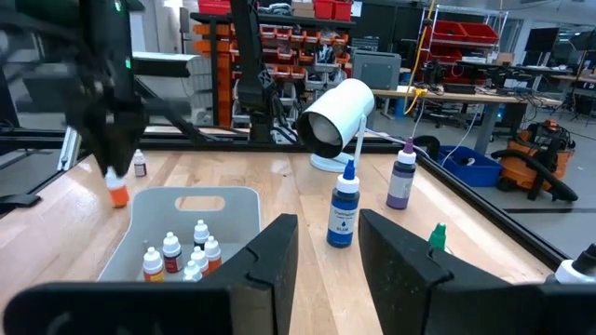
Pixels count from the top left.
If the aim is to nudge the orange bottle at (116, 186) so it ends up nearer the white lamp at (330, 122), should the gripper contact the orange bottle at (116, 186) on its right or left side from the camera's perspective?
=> left
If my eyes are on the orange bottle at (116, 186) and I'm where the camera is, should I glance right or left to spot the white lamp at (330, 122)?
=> right
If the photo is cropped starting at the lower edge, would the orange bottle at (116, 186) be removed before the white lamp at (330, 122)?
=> yes
